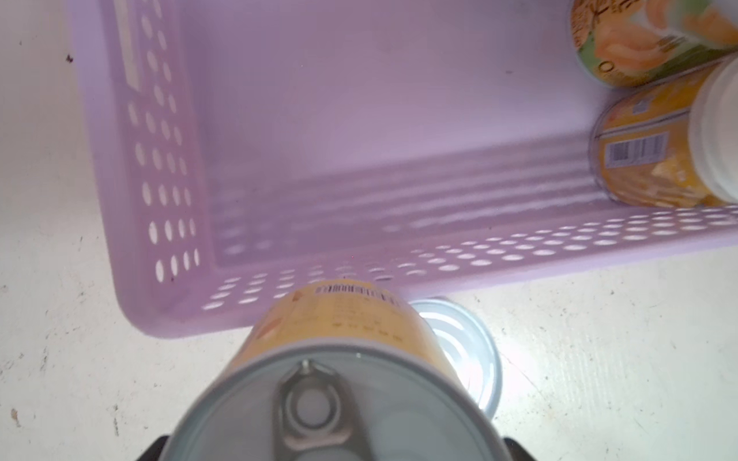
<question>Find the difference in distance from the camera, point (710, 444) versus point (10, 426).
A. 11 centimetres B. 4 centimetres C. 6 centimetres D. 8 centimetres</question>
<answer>D.</answer>
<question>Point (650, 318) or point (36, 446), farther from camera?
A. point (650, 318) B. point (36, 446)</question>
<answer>A.</answer>
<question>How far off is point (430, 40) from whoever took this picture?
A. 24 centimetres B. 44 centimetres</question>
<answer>A.</answer>
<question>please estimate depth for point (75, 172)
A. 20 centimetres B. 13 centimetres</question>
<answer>A.</answer>
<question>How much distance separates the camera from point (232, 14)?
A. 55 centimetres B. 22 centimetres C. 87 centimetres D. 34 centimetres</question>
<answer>B.</answer>
